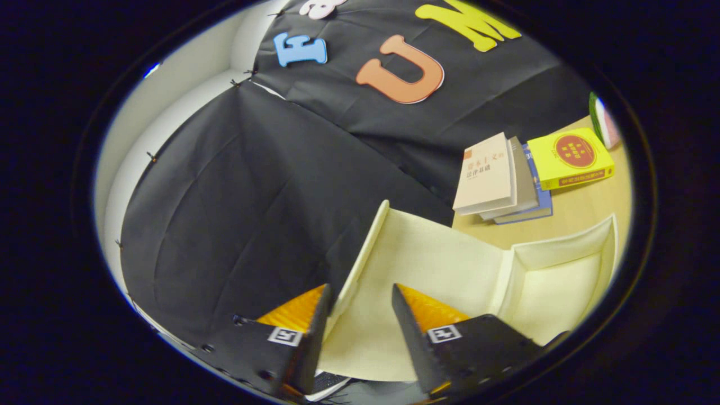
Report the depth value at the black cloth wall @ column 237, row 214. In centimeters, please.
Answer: 68.2
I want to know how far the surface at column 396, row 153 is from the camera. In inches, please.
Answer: 34.7
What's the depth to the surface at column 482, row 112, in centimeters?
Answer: 49.3
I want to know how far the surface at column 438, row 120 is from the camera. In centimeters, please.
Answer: 63.6
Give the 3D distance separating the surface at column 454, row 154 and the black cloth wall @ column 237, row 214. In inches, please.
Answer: 41.1
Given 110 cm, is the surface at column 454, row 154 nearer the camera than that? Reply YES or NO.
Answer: YES
